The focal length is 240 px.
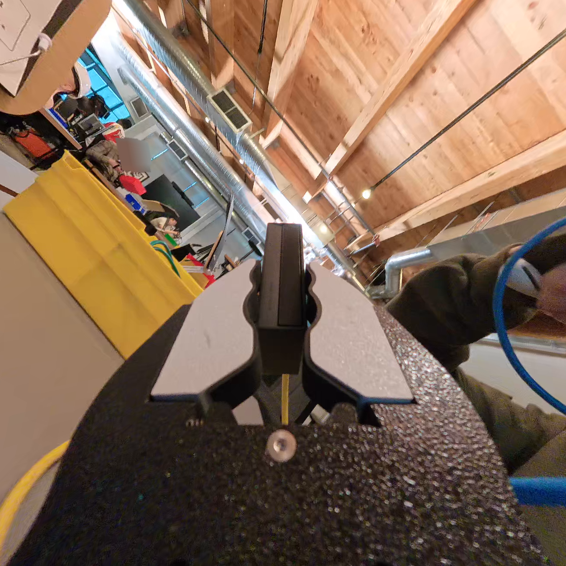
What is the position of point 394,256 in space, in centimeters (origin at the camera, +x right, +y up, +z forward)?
(144.8, 34.7, 309.0)

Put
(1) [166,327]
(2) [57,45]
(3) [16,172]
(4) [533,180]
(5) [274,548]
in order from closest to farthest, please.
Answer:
(5) [274,548], (1) [166,327], (2) [57,45], (3) [16,172], (4) [533,180]

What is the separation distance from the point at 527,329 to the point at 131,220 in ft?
12.97

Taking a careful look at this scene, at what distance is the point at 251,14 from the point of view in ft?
10.09

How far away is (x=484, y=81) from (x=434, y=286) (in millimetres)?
2695

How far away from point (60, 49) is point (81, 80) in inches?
83.48

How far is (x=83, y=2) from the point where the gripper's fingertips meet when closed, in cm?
40.4

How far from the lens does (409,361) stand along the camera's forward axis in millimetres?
71

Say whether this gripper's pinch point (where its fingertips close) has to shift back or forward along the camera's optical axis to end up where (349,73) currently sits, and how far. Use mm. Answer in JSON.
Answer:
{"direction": "forward", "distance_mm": 2502}

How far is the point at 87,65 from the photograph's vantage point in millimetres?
4970

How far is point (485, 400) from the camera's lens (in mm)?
366

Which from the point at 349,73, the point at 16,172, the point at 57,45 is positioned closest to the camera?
the point at 57,45

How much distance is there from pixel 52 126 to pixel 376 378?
7.851 ft

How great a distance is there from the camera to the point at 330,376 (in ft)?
0.22

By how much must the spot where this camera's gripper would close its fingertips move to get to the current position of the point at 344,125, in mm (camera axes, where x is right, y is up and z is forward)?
(809, 2076, 2995)

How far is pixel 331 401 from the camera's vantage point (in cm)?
7.0

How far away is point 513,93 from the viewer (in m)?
1.84

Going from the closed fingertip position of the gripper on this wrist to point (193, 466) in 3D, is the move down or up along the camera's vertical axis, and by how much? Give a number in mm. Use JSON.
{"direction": "down", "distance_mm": 46}

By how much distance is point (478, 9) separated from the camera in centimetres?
169.6

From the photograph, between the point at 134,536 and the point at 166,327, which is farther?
the point at 166,327

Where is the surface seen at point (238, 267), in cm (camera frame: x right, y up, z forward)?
(-2.2, 0.8, 11.7)

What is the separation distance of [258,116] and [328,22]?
210.0 cm

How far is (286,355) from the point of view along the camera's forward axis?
0.394 feet

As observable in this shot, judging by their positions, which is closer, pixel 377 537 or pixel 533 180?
pixel 377 537

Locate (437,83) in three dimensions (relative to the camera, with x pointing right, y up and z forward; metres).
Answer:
(1.394, 1.792, 2.136)

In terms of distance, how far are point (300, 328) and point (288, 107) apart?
14.827 ft

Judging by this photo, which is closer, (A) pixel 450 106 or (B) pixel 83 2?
(B) pixel 83 2
